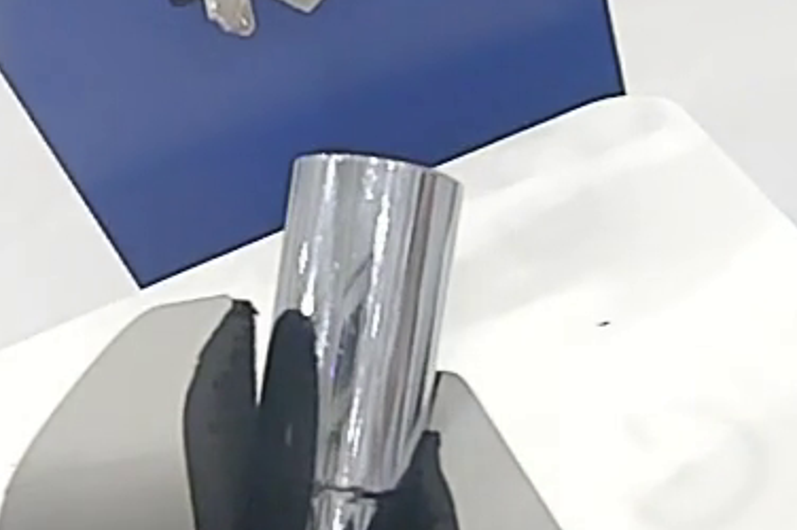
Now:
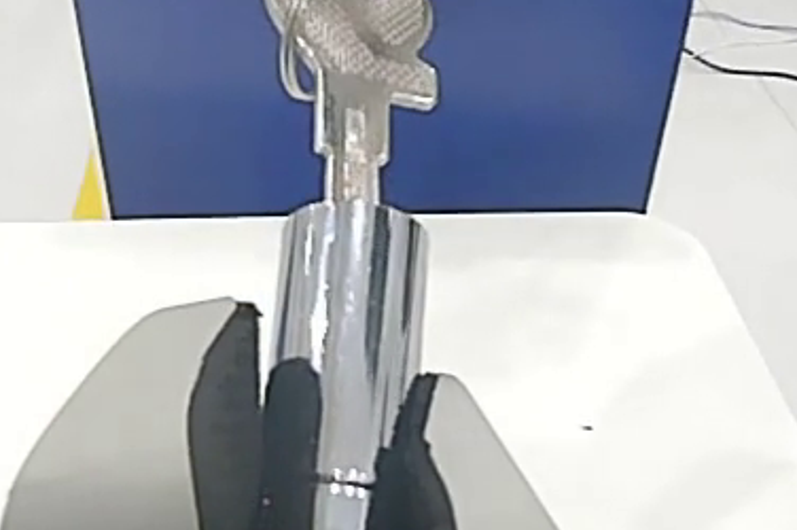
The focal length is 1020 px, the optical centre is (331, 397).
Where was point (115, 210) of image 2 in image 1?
[140, 282]
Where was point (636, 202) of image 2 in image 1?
[614, 85]
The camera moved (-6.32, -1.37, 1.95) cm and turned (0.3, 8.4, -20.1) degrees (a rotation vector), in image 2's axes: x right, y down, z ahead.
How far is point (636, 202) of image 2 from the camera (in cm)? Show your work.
Match in image 1: (614, 85)
Lens distortion: small
Without the rotation = (614, 85) rotated by (-0.3, -8.4, 20.1) degrees = (545, 188)
Shift in x = 545 - 636 = -91 px
Pixels from centre = 545 - 331 = 214 px
Depth = (focal length * move right - pixels from centre * move ahead) / shift = (1020 * (-6.32) - 214 * 1.95) / (-91) = (-6446.4 - 417.3) / (-91) = -6863.7 / (-91) = 75.4 cm
